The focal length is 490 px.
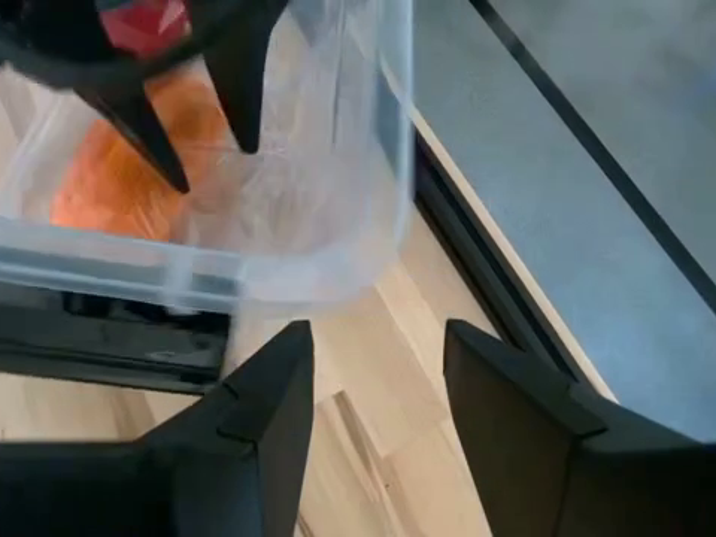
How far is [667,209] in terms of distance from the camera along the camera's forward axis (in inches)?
57.20

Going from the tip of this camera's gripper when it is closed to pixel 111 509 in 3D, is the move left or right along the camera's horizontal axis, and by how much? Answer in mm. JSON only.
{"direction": "left", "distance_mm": 23}

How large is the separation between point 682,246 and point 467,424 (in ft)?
5.20

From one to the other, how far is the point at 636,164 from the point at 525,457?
1680mm

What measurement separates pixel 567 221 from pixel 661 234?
0.30m

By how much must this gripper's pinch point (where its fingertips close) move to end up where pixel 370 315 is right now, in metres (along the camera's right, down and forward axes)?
(0.002, 0.008, 0.165)

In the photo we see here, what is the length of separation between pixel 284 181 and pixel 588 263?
118.6 cm

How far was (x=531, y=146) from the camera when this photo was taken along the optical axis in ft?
4.67

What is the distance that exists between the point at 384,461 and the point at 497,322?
0.341 ft

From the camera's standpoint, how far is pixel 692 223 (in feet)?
4.77

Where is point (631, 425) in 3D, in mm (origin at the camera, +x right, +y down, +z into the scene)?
(35, 20, 64)

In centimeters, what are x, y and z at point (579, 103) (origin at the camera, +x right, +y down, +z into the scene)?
(69.7, -52.0, 155.9)

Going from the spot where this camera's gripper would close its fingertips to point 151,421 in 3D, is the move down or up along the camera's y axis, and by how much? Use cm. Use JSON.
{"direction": "down", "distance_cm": 5.4}

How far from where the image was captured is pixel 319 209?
293 millimetres

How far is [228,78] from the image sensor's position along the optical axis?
22.4cm

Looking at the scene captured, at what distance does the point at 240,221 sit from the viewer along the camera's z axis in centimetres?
27.1

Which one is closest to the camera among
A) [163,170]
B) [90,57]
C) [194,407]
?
[194,407]

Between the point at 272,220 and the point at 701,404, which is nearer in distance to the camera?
the point at 272,220

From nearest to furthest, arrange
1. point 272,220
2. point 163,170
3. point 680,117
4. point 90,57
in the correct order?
point 90,57 < point 163,170 < point 272,220 < point 680,117

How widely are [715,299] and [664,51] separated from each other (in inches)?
39.13

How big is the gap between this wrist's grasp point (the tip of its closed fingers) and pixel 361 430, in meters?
0.15

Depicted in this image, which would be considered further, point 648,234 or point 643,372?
point 648,234

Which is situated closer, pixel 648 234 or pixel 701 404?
pixel 701 404

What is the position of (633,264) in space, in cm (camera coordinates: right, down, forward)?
(73.1, -1.0, 132.5)

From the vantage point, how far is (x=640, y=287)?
1.30 m

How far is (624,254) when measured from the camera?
4.371ft

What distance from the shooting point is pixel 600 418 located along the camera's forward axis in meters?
0.07
